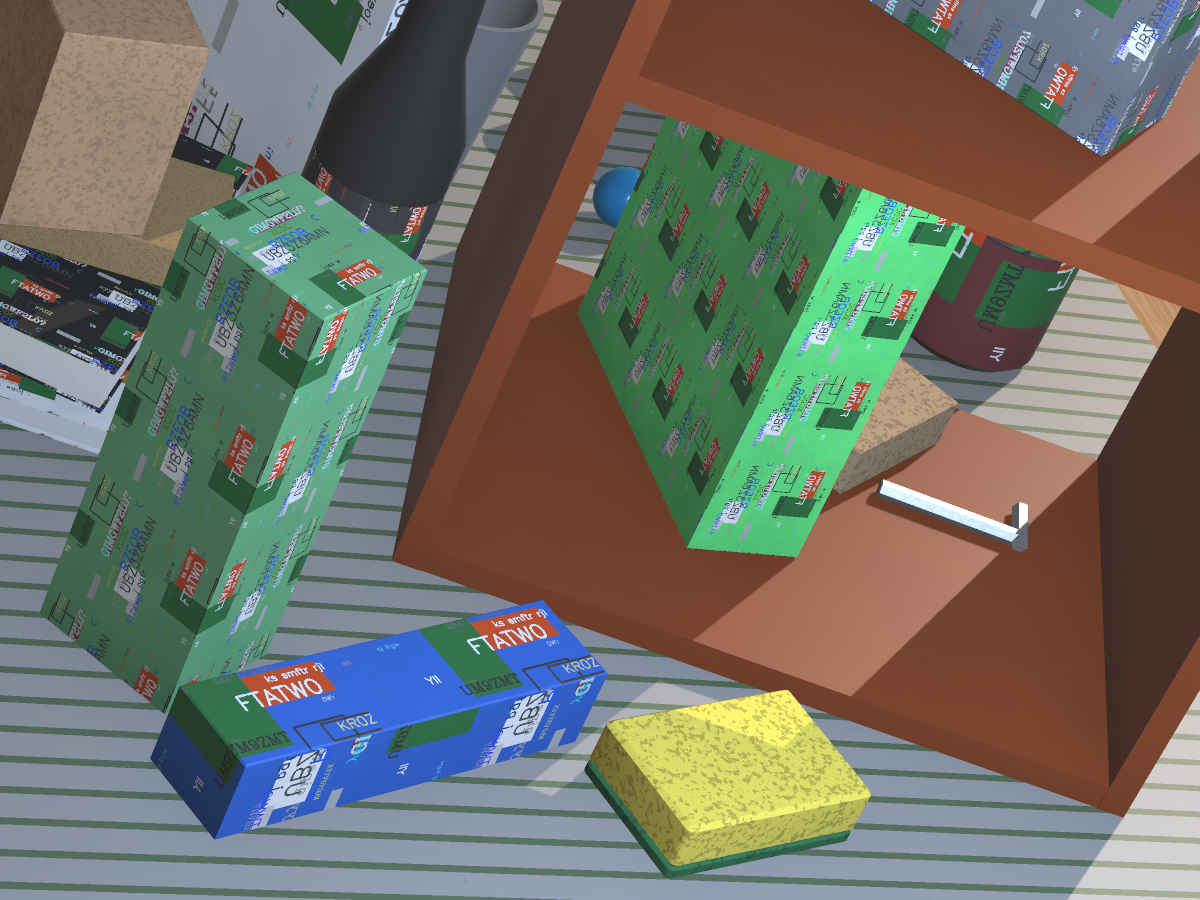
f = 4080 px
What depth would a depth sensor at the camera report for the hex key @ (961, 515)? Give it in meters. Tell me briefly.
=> 1.86 metres, roughly.
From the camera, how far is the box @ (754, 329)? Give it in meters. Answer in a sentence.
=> Its depth is about 1.74 metres.
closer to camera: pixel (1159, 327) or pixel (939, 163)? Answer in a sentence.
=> The closer one is pixel (939, 163).
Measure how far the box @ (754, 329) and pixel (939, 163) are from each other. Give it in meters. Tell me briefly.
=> Somewhere around 0.16 metres.
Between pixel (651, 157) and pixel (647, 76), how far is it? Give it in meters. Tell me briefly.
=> 0.26 metres
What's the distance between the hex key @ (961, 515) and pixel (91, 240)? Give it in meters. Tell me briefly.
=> approx 0.43 metres
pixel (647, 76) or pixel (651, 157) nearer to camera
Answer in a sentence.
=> That's pixel (647, 76).
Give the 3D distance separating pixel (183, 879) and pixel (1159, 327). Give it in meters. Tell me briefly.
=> Just about 2.29 metres.
